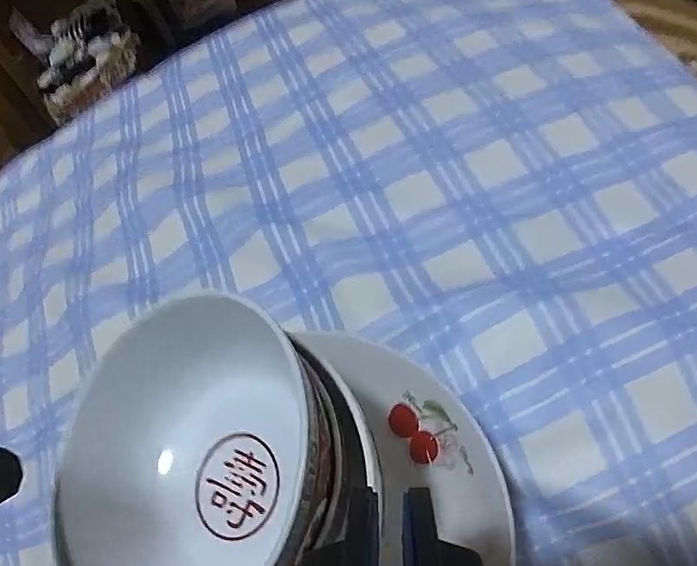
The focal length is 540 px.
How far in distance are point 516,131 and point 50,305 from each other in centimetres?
33.4

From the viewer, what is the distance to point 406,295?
0.254m

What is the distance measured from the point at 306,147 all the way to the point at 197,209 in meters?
0.081

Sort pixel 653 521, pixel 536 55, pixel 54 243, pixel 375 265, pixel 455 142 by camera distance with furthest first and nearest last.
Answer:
pixel 54 243 > pixel 536 55 > pixel 455 142 > pixel 375 265 > pixel 653 521

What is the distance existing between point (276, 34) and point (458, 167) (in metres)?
0.253

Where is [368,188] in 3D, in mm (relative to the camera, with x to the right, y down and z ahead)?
(11, -55, 308)

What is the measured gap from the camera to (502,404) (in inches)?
8.45

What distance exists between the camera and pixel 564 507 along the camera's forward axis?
18.6 centimetres

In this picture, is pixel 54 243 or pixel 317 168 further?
pixel 54 243

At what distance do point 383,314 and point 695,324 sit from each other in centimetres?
14.8

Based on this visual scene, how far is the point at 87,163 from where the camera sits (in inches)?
17.18

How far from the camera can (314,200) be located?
31.5 cm

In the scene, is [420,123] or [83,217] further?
[83,217]

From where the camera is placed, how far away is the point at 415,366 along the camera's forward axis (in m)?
0.210

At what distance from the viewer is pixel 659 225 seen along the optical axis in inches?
9.67

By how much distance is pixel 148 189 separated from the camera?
369 millimetres

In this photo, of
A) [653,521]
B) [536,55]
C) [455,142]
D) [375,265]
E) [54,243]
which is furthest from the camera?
[54,243]

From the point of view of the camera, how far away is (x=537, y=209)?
272 millimetres

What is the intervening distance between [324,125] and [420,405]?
21.9 cm

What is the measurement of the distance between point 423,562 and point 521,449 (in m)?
0.131

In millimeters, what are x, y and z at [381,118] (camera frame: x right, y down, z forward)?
(20, -108, 339)

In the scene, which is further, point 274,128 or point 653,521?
point 274,128

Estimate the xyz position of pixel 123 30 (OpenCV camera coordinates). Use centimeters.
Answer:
(-62.8, -72.5, 129.6)
